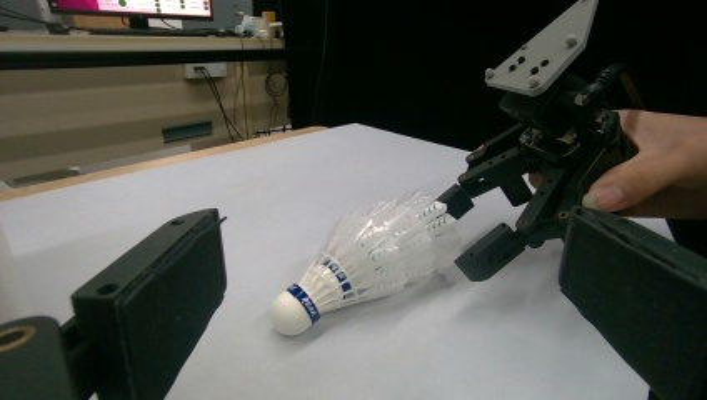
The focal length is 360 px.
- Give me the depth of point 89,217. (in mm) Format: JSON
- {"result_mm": 336}
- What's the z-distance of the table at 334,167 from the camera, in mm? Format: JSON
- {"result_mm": 478}
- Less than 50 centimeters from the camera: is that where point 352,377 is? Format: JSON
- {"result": true}
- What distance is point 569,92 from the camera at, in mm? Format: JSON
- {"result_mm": 213}
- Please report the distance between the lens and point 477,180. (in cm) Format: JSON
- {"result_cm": 27.6}
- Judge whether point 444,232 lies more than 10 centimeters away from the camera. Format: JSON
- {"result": true}
